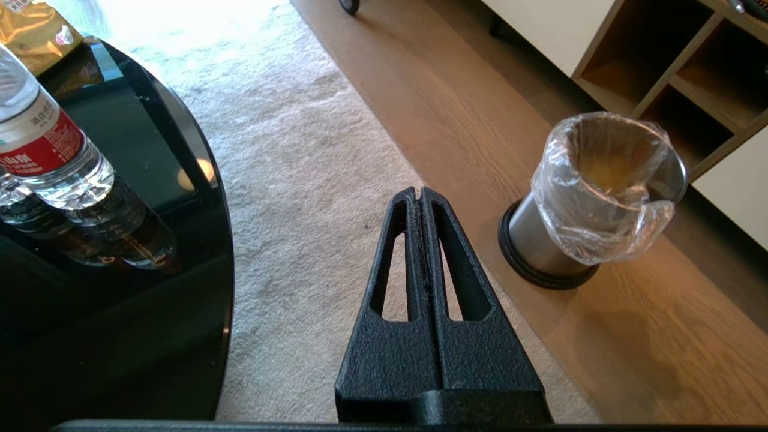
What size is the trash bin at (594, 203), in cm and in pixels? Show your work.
Actual size ≈ 36.7 cm
Opposite edges: (547, 287), (641, 121)
Apparent size = √((641 − 547)² + (287 − 121)²) = 191 px
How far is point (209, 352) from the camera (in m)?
0.32
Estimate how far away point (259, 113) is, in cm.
104.8
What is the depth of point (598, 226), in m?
0.60
